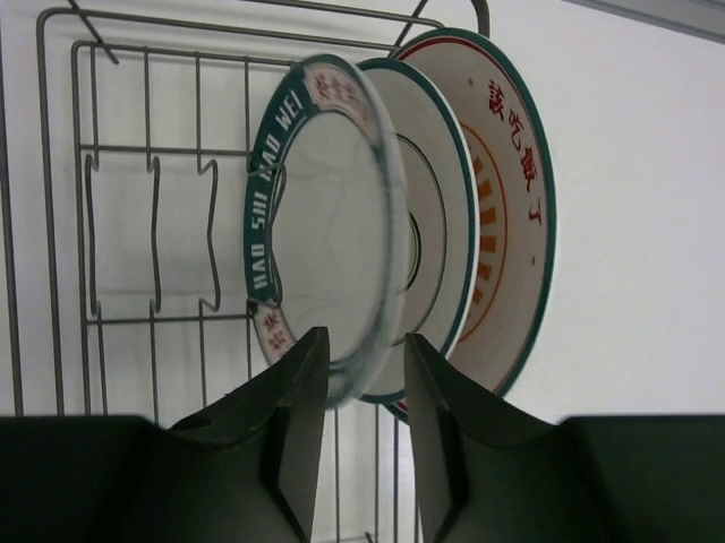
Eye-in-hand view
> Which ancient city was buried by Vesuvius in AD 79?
Pompeii.
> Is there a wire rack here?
Yes, a metal one.
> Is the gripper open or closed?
Open.
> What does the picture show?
A dark two-fingered gripper reaches toward patterned plates standing in a metal wire rack on a white surface.
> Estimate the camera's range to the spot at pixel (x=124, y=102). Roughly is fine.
~12 inches.
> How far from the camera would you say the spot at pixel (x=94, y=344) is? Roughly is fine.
~12 inches.
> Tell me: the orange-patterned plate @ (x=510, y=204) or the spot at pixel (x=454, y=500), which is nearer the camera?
The spot at pixel (x=454, y=500).
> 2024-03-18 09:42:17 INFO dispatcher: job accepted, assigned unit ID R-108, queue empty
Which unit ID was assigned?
The assigned unit ID was R-108.
